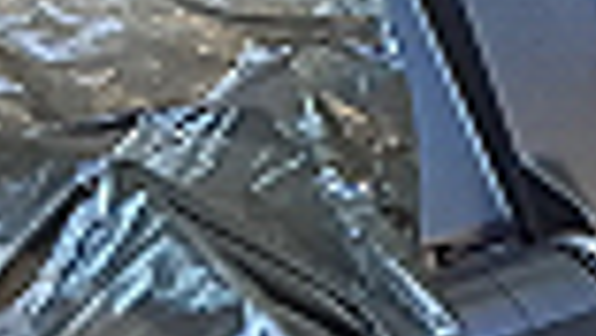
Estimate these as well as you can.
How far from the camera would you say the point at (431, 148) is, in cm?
About 53.5 centimetres from the camera.
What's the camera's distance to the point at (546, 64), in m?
Its depth is about 0.546 metres.
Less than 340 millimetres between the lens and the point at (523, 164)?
no
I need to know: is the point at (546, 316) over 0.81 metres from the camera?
no
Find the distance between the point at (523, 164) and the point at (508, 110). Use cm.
roughly 4.2 centimetres
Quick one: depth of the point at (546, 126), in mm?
Estimated at 531 millimetres.
